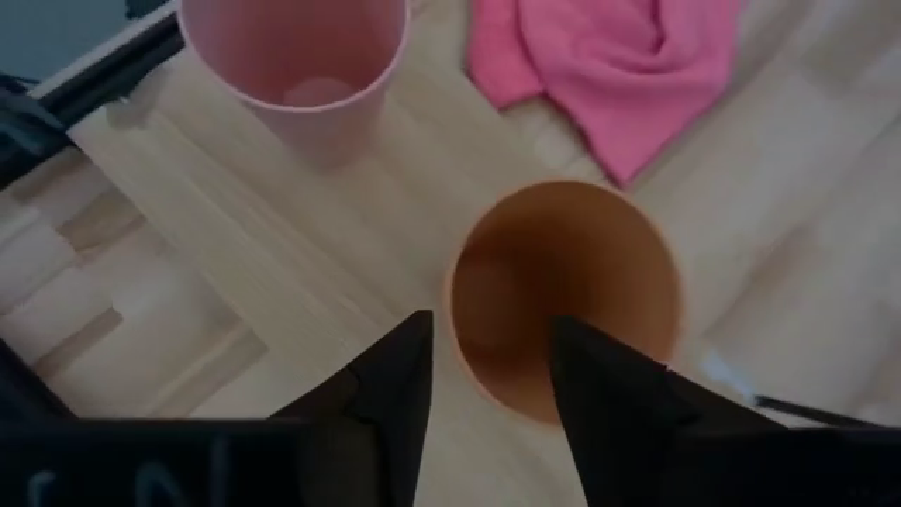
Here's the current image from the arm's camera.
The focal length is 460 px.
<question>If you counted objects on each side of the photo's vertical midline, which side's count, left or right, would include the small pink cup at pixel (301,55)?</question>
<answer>Left</answer>
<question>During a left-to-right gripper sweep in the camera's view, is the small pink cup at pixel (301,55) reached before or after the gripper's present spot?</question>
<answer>Before</answer>
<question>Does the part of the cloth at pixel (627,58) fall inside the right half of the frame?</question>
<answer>Yes</answer>
